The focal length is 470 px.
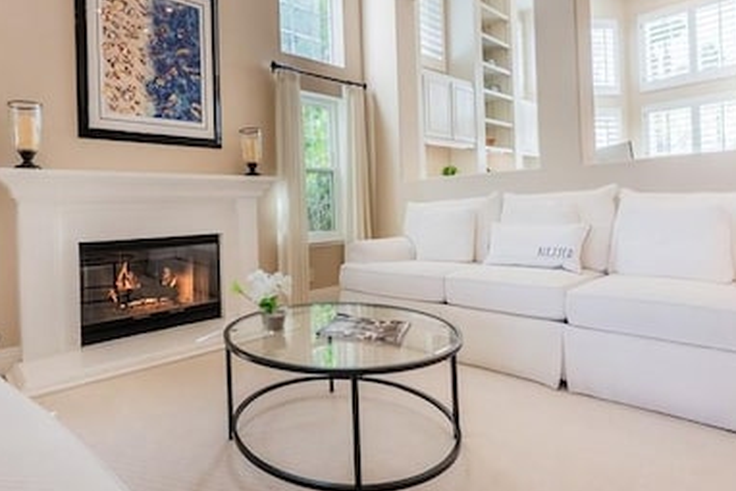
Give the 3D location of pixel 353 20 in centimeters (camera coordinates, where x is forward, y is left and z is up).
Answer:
(449, 18, 219)

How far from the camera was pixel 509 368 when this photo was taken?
107 inches

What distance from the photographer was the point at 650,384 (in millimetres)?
2337

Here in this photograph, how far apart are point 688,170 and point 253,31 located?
303 cm

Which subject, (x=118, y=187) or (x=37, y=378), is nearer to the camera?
(x=37, y=378)

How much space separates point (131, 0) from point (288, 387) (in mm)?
2641

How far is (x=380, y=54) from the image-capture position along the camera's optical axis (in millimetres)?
4460

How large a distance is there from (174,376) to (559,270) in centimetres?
223

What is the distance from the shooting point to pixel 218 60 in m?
3.33

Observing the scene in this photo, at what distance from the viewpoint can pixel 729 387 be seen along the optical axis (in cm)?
217

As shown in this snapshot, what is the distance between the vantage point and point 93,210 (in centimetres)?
262

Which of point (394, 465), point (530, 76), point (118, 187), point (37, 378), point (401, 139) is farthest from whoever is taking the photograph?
point (530, 76)

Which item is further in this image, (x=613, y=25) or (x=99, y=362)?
(x=613, y=25)

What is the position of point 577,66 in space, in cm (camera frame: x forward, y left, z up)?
(337, -131, 119)

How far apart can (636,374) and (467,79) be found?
11.5ft

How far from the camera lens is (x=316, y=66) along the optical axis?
4184mm

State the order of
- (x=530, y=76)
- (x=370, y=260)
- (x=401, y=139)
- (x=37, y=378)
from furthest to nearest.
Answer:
(x=530, y=76), (x=401, y=139), (x=370, y=260), (x=37, y=378)

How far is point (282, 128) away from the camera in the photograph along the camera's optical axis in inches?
147

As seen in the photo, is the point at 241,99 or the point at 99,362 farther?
the point at 241,99

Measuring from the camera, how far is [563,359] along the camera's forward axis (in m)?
2.57

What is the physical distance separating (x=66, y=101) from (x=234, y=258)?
5.15 feet

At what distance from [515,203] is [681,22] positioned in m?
4.30

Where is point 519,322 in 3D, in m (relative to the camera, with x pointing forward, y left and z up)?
(2.69, -0.72, -0.38)
